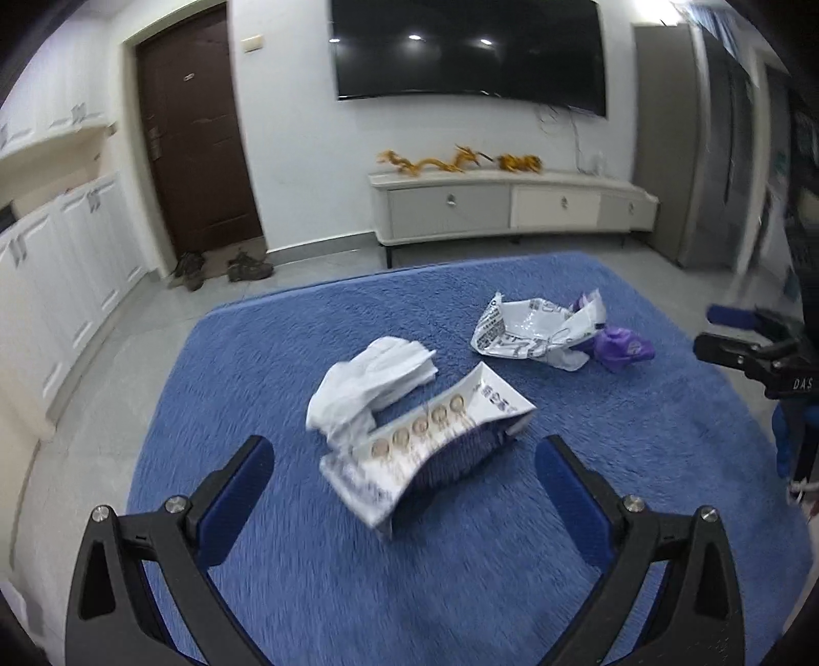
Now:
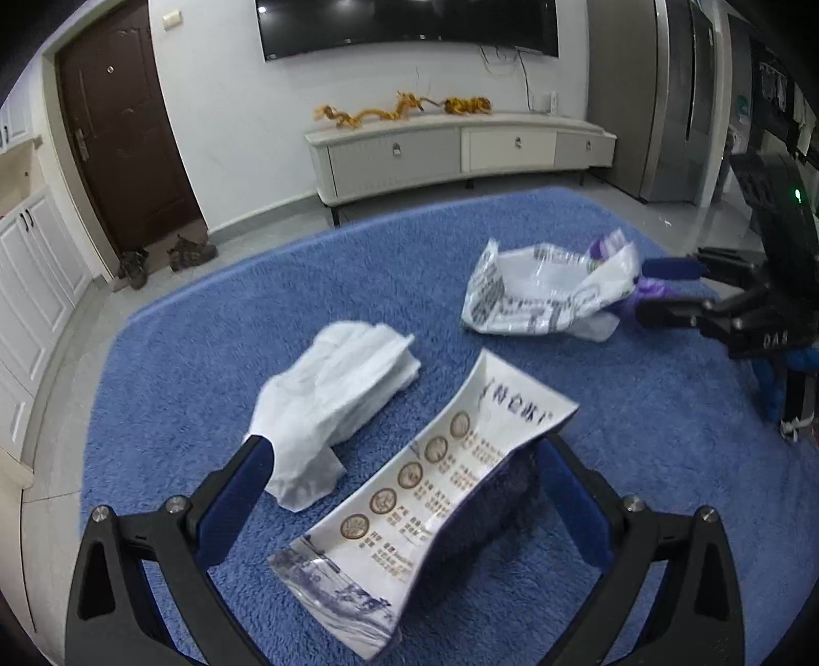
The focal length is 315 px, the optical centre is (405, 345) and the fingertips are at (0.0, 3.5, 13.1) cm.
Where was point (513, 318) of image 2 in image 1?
[506, 347]
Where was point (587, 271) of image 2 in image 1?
[564, 318]
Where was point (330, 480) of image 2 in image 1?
[365, 429]
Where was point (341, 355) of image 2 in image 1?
[385, 357]
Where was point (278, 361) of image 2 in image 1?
[340, 356]
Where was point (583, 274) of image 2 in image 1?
[562, 321]
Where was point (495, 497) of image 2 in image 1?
[469, 448]
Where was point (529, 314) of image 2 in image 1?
[517, 345]
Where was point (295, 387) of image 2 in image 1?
[352, 370]
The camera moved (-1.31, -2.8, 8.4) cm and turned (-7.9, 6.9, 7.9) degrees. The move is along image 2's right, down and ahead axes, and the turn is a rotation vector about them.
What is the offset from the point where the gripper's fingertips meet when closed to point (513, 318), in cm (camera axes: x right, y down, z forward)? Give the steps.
In image 1: (506, 347)
Lens distortion: small
Corrected for the turn = (506, 347) rotated by (7.9, -6.9, -7.9) degrees = (463, 293)
Parallax in x = 463 - 513 = -50 px
Pixels from centre = 463 - 405 = 58 px
Depth = (focal length × move right - pixels from centre × move ahead) / parallax = (315 × (-1.31) - 58 × 8.4) / (-50) = (-412.65 - 487.2) / (-50) = -899.85 / (-50) = 18.0 cm
Right of the camera ≈ 6.5 cm
Down from the camera ≈ -1.6 cm
Offset = (right, down, depth) - fingertips = (6.5, -1.6, 18.0) - (0.0, 3.5, 13.1) = (6.5, -5.1, 4.9) cm
If I closed now, would that point be between the fingertips? no
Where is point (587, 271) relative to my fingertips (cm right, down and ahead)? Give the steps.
In image 1: (564, 318)
Lens distortion: too large to triangulate
Depth by eye ≈ 16.7 cm
Right of the camera ≈ 11.3 cm
Down from the camera ≈ -4.6 cm
Offset = (right, down, depth) - fingertips = (11.3, -4.6, 16.7) - (0.0, 3.5, 13.1) = (11.3, -8.1, 3.6) cm
If I closed now, would that point be between the fingertips? no
